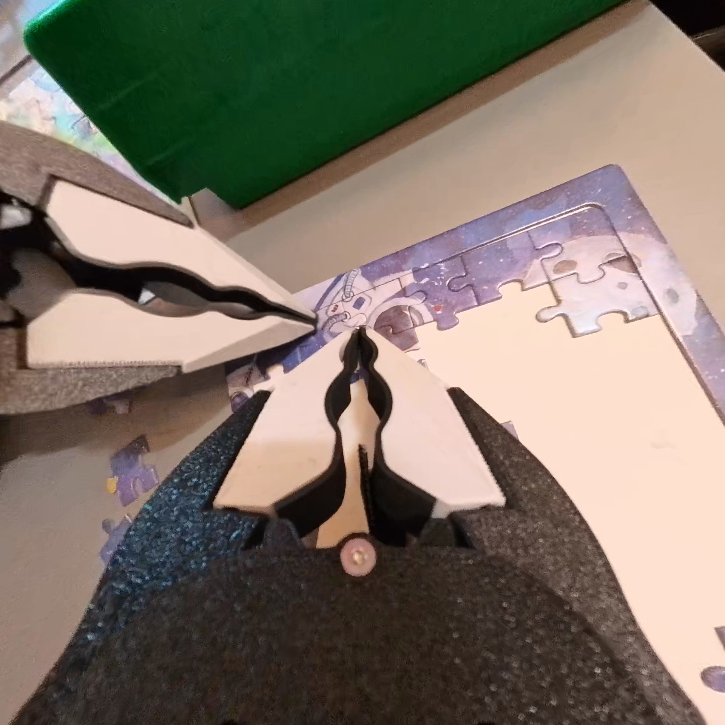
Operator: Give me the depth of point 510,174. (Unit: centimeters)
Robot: The camera is 15.2 cm from point 510,174.
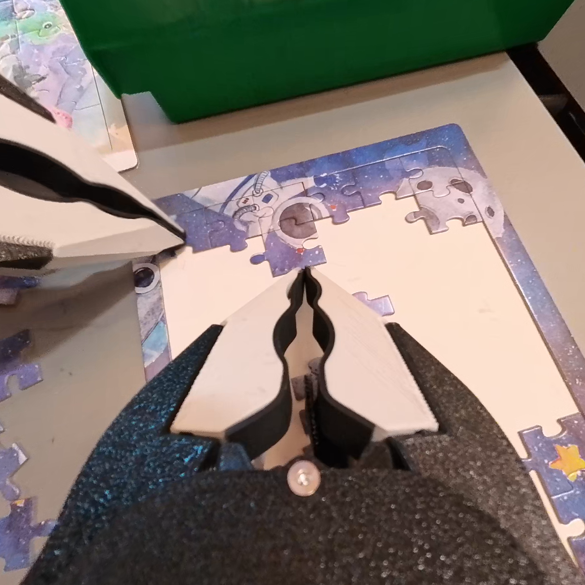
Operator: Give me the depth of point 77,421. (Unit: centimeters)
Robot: The camera is 14.5 cm from point 77,421.
